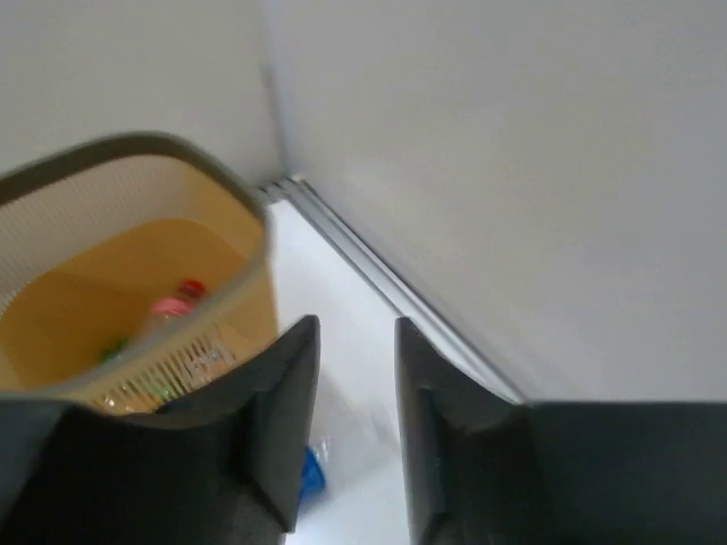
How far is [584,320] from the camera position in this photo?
0.437 metres

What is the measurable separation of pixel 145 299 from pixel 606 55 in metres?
0.538

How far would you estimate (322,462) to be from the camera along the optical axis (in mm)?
534

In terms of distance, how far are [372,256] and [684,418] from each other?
2.373ft

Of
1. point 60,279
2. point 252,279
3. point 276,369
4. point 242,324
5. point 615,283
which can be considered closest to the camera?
point 276,369

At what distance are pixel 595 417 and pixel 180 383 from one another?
365 millimetres

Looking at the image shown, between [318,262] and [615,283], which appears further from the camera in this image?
[318,262]

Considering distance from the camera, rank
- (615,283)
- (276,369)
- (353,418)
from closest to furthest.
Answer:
(276,369), (615,283), (353,418)

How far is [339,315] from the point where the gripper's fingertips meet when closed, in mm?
532

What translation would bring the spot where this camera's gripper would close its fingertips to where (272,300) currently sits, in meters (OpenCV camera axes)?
(-0.079, 0.007, 0.226)

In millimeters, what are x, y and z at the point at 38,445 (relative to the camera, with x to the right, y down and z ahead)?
(-25, 13, 32)

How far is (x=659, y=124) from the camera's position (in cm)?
30.3

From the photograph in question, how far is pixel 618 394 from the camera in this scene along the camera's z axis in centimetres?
44.0

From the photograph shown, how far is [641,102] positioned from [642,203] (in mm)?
75

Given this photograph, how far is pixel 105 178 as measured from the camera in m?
0.443

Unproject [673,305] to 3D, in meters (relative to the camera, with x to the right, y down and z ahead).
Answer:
(0.238, 0.029, 0.351)

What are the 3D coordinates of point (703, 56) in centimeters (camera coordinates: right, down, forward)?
(19.9, -12.9, 26.6)

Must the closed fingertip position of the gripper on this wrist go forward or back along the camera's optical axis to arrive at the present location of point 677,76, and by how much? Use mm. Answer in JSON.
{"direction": "forward", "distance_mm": 132}

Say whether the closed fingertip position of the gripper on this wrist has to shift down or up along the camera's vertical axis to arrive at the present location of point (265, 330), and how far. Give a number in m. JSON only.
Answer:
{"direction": "down", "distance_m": 0.036}

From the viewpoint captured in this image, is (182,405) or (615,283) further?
(615,283)

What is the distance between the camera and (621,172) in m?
0.340

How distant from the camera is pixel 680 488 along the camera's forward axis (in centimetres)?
3.0

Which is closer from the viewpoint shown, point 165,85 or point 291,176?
point 165,85

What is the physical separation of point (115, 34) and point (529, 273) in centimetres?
60.5

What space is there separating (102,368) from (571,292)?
0.399 m

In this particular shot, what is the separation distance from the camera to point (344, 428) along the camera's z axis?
56.3cm

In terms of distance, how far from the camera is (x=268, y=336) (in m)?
0.409
